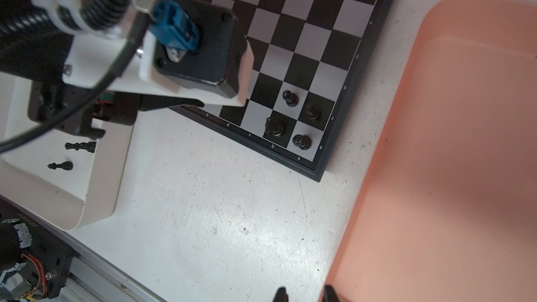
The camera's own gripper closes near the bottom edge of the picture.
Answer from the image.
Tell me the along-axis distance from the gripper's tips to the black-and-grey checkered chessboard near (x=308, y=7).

19.8 cm.

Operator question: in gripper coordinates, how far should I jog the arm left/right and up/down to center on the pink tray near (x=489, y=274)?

Right: 15.6 cm; down: 7.4 cm.

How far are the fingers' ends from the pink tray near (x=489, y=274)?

18.7 cm.

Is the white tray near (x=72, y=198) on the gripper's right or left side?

Left.

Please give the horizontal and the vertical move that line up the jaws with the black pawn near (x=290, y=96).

Left: 0.9 cm; up: 4.5 cm.

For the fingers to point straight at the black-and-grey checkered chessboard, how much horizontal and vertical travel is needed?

Right: 0.9 cm; up: 11.4 cm.

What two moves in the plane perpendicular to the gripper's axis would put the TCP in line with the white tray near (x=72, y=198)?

Left: 31.8 cm; down: 9.6 cm.

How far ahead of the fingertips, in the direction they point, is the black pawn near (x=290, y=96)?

15.4 cm.

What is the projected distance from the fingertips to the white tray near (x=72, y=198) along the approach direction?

21.4 cm.

